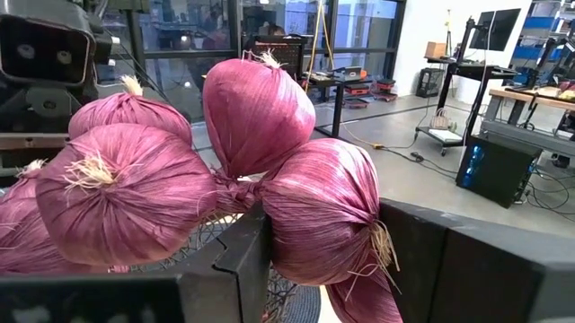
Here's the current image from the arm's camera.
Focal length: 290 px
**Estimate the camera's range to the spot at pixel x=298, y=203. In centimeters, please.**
Looks like 8.8 centimeters.

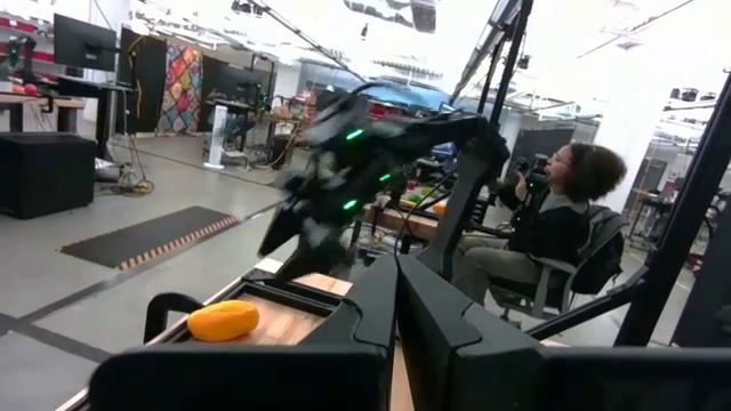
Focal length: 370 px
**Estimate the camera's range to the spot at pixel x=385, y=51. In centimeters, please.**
Looks like 510.1 centimeters.

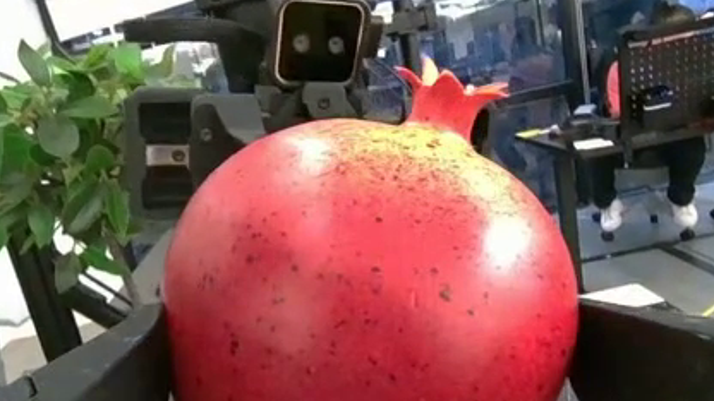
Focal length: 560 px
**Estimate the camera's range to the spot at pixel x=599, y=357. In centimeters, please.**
Looks like 9.3 centimeters.

